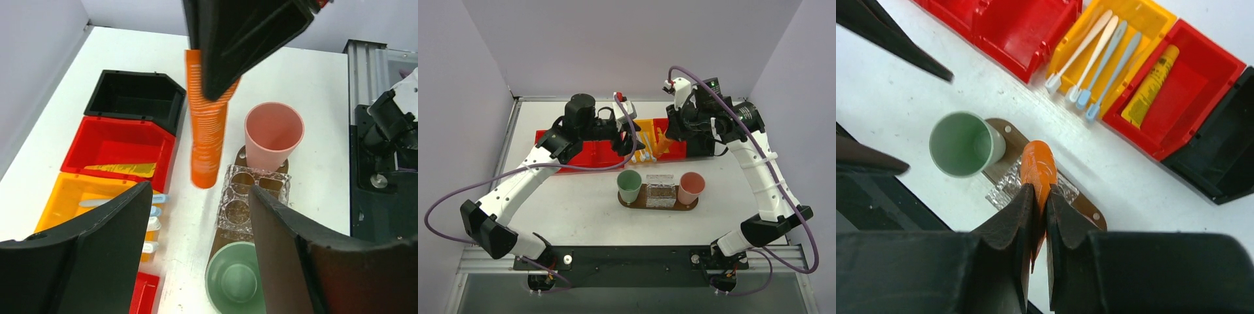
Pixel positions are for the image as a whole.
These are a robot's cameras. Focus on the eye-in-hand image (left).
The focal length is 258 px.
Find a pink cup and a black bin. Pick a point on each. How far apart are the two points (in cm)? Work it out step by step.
Pink cup: at (274, 134), depth ≈ 45.4 cm
Black bin: at (134, 98), depth ≈ 60.9 cm
Difference across the image ≈ 30.8 cm
Depth difference = 60.9 − 45.4 = 15.5 cm
Total distance = √(difference across the image² + depth difference²) = √(30.8² + 15.5²) = 34.5 cm
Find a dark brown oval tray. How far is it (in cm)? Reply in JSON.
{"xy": [238, 157], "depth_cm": 50.2}
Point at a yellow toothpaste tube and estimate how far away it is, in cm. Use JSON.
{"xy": [124, 170], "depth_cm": 48.5}
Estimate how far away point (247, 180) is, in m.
0.396
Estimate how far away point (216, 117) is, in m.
0.196
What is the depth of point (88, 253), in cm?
7.5
